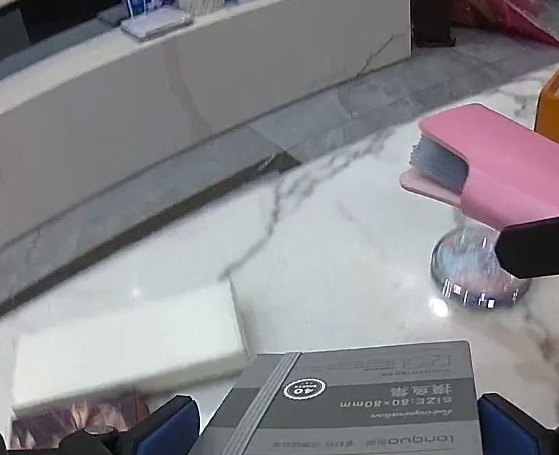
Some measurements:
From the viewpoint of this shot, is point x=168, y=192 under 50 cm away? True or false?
false
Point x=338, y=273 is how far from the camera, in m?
0.365
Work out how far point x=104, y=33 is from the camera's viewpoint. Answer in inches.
52.1
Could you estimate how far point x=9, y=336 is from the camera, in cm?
36.8
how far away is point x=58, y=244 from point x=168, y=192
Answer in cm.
28.4
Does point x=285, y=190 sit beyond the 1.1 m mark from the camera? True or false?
false
